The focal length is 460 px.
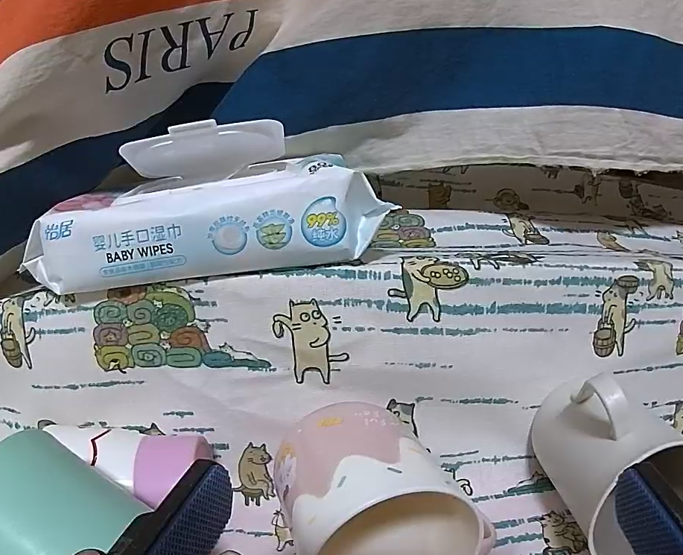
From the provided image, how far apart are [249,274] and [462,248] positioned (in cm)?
15.6

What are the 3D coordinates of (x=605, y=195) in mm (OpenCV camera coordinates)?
(268, -92, 412)

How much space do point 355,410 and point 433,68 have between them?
0.240 metres

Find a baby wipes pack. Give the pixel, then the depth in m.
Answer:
(206, 228), 0.232 m

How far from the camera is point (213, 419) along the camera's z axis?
26.8cm

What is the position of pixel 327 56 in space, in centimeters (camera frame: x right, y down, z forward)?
(-1.5, -15.3, 29.1)

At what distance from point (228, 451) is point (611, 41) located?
393mm

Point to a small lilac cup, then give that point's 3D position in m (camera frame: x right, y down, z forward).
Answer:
[166, 460], at (-0.098, 0.094, 0.221)

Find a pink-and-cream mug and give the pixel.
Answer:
[381,504]

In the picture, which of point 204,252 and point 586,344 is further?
point 586,344

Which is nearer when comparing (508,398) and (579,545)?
(579,545)

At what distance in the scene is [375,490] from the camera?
16.1 centimetres

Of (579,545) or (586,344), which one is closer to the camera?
(579,545)

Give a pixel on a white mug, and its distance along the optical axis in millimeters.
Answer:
(578,457), 211 millimeters

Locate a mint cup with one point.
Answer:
(27,518)

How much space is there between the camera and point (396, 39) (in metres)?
0.287

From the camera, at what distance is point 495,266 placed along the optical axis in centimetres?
25.8

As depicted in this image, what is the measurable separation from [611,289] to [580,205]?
185mm

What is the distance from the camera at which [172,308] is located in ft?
0.830

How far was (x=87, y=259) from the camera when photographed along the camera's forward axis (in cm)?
22.9

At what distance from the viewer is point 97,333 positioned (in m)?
0.250

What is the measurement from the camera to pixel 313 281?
0.831ft
